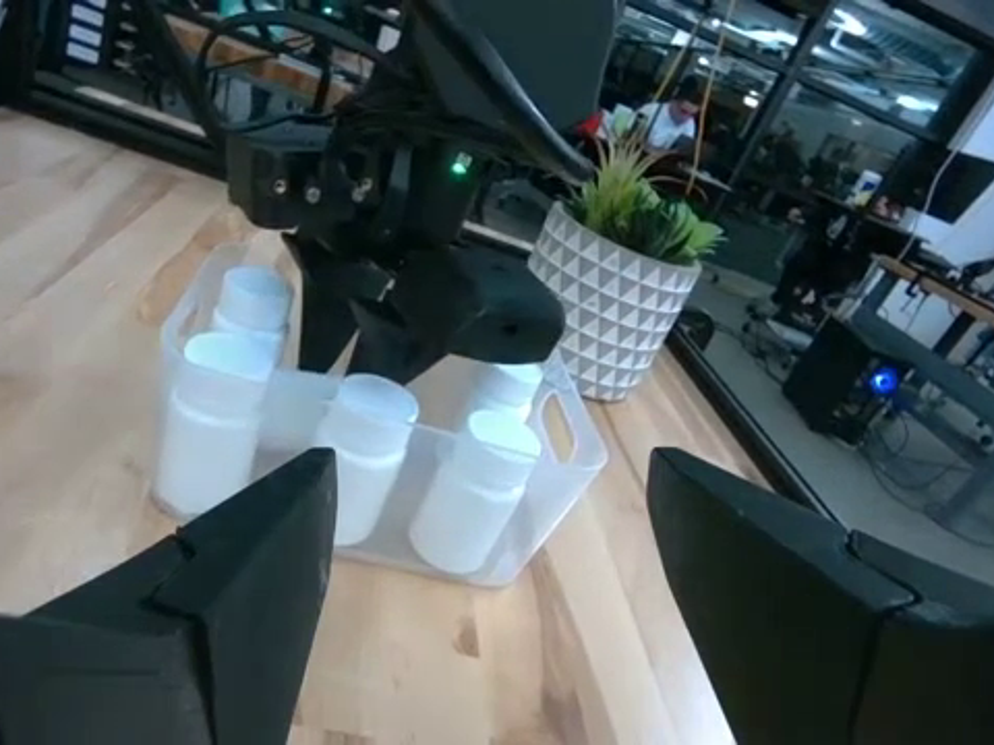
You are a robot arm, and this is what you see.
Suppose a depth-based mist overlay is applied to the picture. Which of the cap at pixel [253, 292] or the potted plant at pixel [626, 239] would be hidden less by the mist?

the cap

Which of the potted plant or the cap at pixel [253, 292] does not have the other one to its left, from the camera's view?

the cap

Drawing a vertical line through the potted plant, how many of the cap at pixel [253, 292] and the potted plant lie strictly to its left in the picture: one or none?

one

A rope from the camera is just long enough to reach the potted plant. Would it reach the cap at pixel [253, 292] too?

yes

